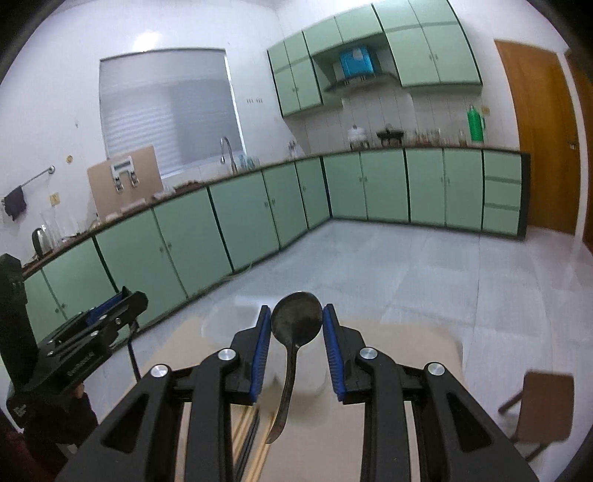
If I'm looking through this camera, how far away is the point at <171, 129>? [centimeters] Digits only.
161.5
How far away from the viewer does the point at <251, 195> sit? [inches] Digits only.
68.4
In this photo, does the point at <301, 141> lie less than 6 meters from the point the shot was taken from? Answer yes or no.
yes
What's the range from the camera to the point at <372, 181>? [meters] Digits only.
2.085
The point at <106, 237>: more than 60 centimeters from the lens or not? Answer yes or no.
yes
